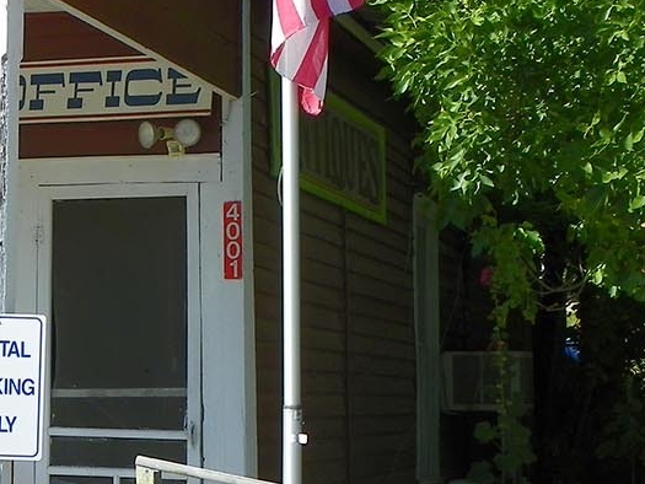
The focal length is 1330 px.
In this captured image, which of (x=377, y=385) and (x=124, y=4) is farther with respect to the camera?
(x=377, y=385)

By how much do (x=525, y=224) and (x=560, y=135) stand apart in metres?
1.88

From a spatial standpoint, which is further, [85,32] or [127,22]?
[85,32]

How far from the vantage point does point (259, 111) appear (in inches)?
282

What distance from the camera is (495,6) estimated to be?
608 centimetres

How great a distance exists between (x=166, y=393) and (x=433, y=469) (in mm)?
4233

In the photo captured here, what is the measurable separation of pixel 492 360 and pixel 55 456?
429 cm

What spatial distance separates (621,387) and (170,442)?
7.00 metres

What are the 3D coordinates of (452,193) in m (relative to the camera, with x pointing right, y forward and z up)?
(0.64, 7.05, 0.24)

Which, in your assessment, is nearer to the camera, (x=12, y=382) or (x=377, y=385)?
(x=12, y=382)

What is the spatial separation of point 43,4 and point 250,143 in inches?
49.9

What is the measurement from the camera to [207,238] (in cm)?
681

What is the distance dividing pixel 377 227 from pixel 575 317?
4.13 metres

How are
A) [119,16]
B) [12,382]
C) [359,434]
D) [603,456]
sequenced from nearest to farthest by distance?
1. [12,382]
2. [119,16]
3. [359,434]
4. [603,456]

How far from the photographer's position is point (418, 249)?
10.8 m

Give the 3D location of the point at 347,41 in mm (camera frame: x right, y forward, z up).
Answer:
(130, 8576, 1236)

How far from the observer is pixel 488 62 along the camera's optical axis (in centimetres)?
621

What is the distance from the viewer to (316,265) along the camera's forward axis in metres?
8.04

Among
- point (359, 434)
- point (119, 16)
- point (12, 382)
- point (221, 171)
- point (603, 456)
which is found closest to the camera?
point (12, 382)

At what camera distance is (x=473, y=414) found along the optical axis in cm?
1164

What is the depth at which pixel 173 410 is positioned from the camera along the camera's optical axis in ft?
22.3

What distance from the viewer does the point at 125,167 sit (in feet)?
22.7

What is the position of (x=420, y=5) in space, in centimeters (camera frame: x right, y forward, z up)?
(45, 683, 114)
